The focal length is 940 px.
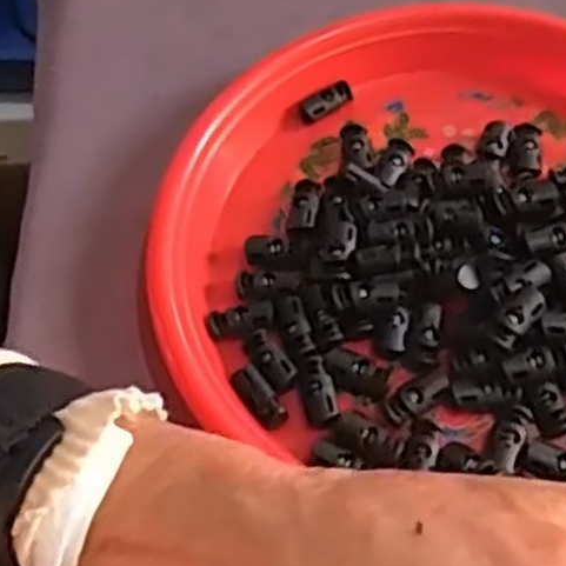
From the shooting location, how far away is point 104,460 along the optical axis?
229 millimetres

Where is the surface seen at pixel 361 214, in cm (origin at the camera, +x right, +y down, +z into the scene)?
(3.5, -3.0, 40.9)

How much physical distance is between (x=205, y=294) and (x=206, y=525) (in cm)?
20.8

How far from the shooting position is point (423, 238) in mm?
401

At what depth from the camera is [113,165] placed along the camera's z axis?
1.519ft

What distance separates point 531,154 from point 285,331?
0.465 feet

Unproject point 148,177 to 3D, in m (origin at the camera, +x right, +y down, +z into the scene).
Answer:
(-0.065, -0.053, 0.461)

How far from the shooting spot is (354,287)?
390 millimetres

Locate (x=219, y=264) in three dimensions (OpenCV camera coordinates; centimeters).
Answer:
(-2.8, -0.9, 43.0)

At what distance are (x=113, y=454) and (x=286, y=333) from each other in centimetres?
17.0

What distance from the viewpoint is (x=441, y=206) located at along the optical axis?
1.332ft

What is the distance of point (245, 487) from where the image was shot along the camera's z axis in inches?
8.47

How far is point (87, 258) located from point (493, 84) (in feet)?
0.70

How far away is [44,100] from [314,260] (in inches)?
7.27

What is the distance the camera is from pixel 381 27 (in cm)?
45.2

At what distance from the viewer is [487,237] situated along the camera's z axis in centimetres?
40.3

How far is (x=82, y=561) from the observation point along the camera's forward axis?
0.23 meters
